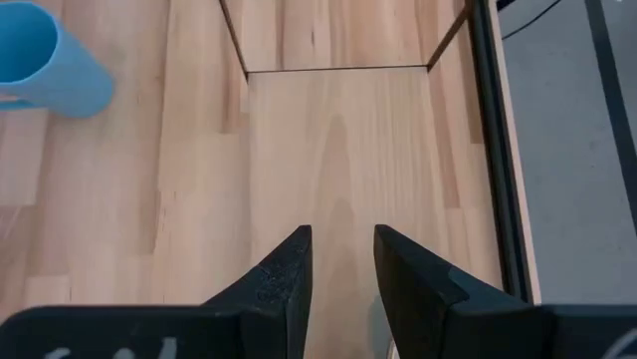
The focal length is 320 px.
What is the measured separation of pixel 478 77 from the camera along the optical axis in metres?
0.408

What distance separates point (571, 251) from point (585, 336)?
1.485 m

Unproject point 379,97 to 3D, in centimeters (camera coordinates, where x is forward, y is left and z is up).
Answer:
(35.2, -6.9, 9.1)

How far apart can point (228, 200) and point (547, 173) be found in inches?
52.12

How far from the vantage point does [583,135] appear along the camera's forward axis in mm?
1281

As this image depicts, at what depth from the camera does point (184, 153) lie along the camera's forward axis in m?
0.381

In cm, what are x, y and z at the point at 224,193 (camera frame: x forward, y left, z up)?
(37.3, 10.5, -1.4)

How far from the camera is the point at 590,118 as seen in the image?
1297 mm

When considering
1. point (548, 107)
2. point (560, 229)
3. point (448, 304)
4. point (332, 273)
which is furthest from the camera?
point (548, 107)

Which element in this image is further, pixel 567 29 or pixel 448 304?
pixel 567 29

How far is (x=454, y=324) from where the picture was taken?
0.059 metres

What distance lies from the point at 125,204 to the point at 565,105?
1.582 metres

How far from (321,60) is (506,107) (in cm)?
23.2

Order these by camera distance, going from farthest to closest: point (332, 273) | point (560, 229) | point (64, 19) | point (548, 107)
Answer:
point (548, 107) > point (560, 229) > point (64, 19) > point (332, 273)

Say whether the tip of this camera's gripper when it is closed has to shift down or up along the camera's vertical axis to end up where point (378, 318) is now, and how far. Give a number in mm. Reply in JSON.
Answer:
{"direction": "down", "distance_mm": 112}

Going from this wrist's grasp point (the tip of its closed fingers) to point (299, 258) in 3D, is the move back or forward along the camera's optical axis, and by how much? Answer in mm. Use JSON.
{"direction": "back", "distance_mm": 29}

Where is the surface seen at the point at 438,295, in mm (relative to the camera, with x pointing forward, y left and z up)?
(64, -24, -23)

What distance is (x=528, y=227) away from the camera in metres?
0.368

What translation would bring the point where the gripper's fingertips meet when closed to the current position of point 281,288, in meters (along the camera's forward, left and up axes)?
(-0.044, 0.018, -0.003)

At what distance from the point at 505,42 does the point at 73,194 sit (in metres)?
1.580

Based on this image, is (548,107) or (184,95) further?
(548,107)

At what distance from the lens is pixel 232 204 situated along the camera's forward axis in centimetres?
37.0

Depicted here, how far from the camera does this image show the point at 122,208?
36.7 cm

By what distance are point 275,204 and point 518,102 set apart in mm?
1341

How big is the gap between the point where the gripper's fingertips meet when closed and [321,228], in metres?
0.216

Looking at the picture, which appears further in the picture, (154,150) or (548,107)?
(548,107)

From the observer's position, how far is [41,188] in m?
0.369
